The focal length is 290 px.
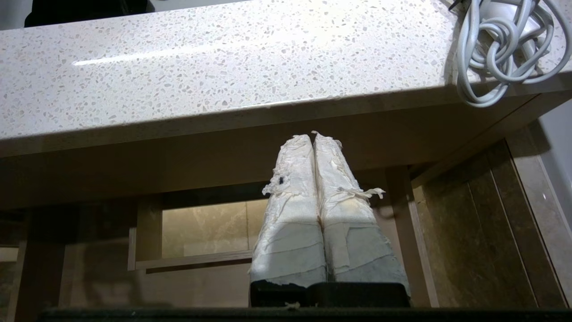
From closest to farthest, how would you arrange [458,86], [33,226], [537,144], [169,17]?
[458,86] < [169,17] < [537,144] < [33,226]

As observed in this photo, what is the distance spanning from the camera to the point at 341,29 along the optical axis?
27.0 cm

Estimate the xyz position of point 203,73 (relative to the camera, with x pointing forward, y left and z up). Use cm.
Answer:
(26.1, 7.5, 8.1)

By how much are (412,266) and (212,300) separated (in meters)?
0.50

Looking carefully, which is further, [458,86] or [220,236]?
[220,236]

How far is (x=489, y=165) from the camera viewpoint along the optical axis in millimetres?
538

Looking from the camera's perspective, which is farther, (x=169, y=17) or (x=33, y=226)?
(x=33, y=226)

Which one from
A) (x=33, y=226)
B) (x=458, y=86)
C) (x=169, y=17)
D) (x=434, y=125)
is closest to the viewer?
(x=458, y=86)

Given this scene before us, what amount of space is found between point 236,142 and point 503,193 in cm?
48.8

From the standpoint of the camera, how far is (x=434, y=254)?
794 millimetres

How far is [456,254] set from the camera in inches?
26.95

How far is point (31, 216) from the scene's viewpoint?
69.9cm

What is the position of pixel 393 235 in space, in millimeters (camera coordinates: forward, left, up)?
(744, -279, -191)

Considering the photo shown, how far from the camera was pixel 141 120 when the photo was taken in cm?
24.9

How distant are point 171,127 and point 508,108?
0.39 meters

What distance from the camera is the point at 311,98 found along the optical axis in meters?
0.25

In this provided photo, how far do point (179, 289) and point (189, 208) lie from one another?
22.7 centimetres

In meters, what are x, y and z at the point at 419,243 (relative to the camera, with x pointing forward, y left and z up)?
(0.635, -0.296, -0.182)

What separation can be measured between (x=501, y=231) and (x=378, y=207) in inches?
11.34

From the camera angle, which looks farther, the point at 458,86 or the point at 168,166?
the point at 168,166

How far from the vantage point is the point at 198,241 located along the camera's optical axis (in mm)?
839

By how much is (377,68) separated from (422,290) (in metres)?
0.56

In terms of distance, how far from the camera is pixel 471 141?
471 millimetres
